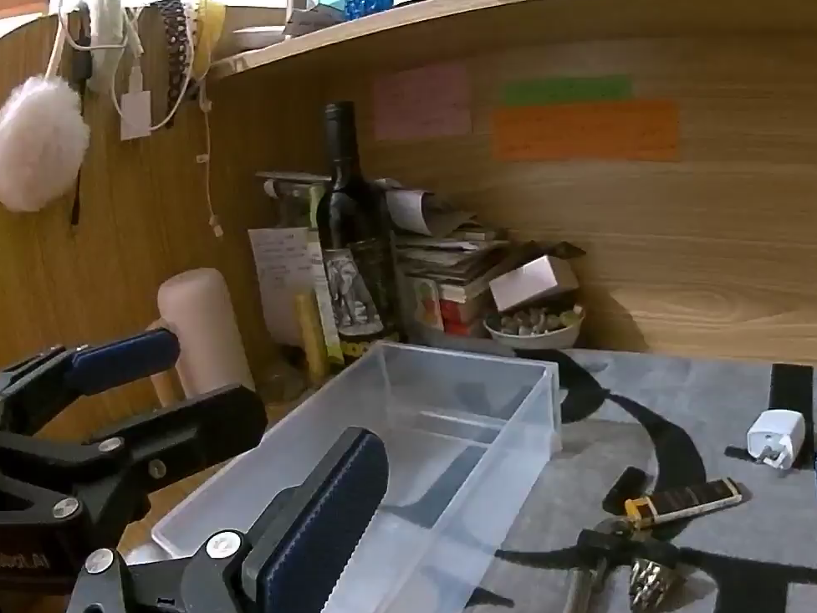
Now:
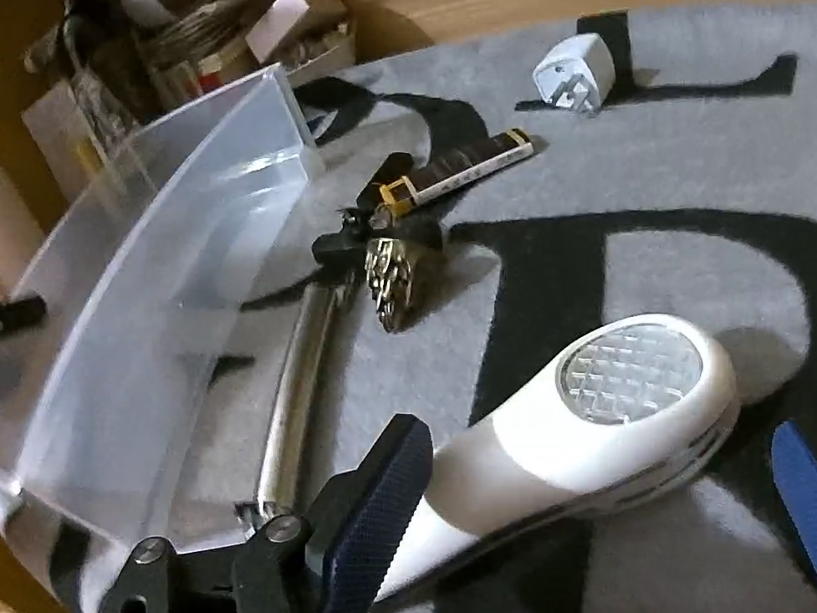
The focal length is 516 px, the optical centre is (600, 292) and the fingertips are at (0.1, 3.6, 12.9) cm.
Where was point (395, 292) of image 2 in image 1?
[651, 597]
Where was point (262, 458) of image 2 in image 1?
out of view
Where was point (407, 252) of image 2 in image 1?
[666, 574]
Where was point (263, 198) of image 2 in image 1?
[511, 460]
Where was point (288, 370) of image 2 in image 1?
out of view
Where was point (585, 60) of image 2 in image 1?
[790, 436]
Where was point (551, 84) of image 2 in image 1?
[760, 446]
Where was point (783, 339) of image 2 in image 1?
out of view
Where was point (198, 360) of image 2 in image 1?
[452, 581]
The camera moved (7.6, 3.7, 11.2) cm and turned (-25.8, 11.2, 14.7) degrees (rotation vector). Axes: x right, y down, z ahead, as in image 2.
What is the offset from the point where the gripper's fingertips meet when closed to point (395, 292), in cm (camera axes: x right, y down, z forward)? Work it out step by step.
Match in image 1: (651, 597)
Lens distortion: too large to triangulate
Depth by eye ≈ 18.1 cm
Right of the camera ≈ -7.6 cm
Down from the camera ≈ 0.0 cm
Offset = (right, down, depth) - fingertips = (-7.6, 0.0, 18.1) - (0.1, 3.6, 12.9) = (-7.7, -3.6, 5.2) cm
Between the fingers? no
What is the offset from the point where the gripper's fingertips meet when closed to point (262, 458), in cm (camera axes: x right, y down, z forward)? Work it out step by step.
Match in image 1: out of view, so can't triangulate
Depth by eye ≈ 14.1 cm
Right of the camera ≈ -11.5 cm
Down from the camera ≈ 5.6 cm
Offset = (right, down, depth) - fingertips = (-11.5, 5.6, 14.1) - (0.1, 3.6, 12.9) = (-11.6, 2.0, 1.2) cm
Between the fingers? no
